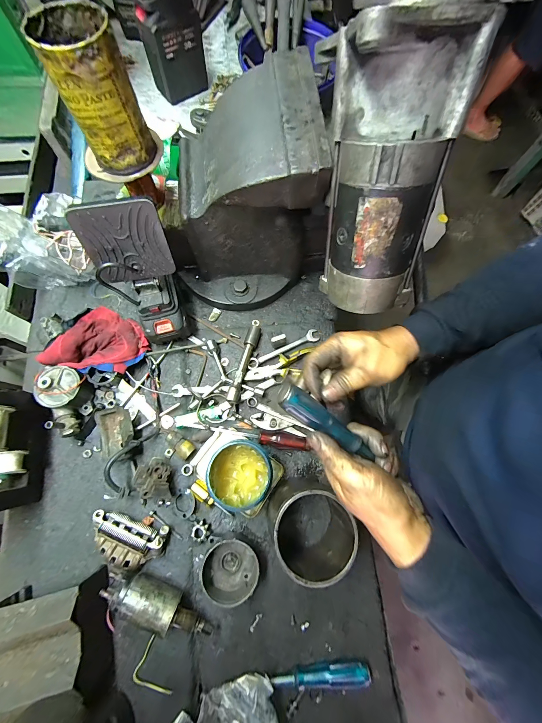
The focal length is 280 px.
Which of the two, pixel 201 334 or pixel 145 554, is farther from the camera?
pixel 201 334

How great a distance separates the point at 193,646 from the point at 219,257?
59.5 centimetres

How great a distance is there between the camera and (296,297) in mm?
558

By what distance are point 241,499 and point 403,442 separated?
31.9cm

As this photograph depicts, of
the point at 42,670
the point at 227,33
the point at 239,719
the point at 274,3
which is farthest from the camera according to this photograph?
the point at 227,33

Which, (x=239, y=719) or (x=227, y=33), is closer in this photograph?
(x=239, y=719)

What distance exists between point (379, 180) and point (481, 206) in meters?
1.996

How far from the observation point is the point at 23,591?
0.387 m

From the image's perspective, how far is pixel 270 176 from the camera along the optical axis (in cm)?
31.1

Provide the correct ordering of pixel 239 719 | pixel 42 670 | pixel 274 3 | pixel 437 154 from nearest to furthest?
pixel 437 154
pixel 42 670
pixel 239 719
pixel 274 3

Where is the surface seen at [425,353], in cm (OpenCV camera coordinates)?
(17.9, -0.9, 32.3)

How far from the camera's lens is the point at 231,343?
0.525 m

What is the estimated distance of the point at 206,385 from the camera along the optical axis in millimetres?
502

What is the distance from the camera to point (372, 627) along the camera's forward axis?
0.421 m

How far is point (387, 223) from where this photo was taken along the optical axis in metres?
0.236

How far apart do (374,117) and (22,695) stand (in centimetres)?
67.3

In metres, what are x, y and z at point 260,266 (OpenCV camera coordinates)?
(-0.019, -0.172, 0.501)

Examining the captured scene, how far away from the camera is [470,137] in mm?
1896

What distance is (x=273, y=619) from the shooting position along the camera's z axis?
1.362ft

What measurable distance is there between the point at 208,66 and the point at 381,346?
2.814ft

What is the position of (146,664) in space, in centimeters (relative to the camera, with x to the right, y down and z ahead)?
(-17.3, 42.2, 38.1)

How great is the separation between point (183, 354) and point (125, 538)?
299 mm

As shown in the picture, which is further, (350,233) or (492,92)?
(492,92)
